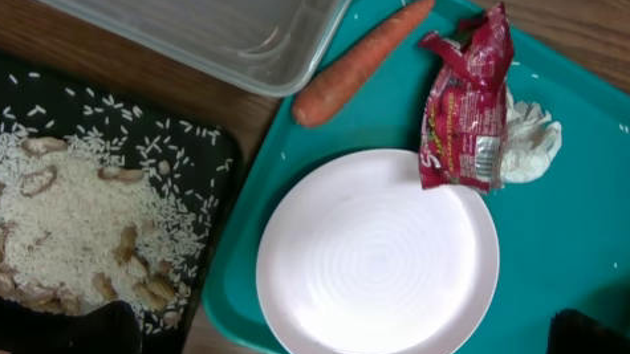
viewer distance to the spot at pixel (340, 169): 31 centimetres
viewer distance to the spot at pixel (598, 289): 36 centimetres
viewer distance to the spot at pixel (429, 72): 32 centimetres
viewer distance to the spot at pixel (528, 11): 32 centimetres
